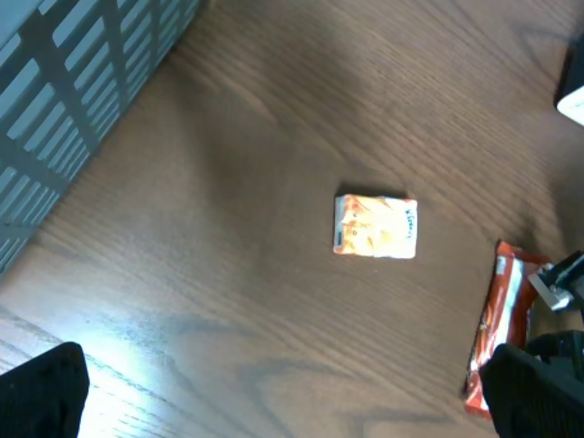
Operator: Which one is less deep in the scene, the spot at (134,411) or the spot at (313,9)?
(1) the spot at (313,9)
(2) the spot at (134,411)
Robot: 2
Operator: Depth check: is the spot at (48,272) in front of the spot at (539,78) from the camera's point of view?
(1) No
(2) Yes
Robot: 2
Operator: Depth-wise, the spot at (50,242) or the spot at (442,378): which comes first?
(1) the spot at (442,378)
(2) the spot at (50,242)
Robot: 2
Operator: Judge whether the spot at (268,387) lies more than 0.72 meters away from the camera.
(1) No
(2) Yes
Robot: 1
